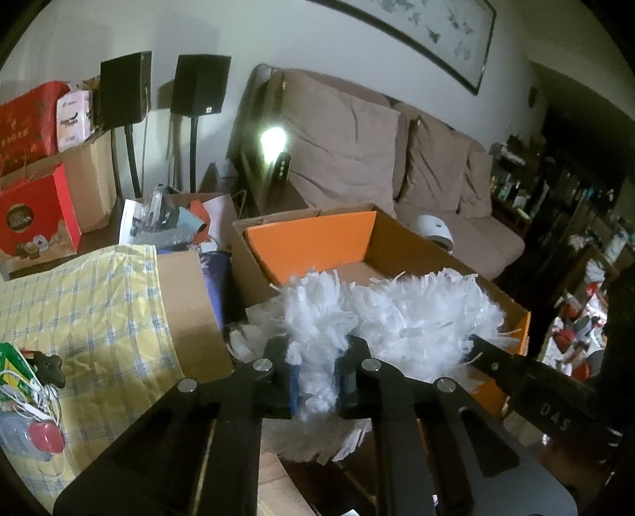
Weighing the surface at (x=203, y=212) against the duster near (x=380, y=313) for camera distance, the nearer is the duster near (x=380, y=313).
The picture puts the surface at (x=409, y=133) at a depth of 103.8 cm.
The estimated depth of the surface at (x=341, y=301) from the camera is 11.5 cm.
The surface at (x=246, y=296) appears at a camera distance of 26.9 cm.
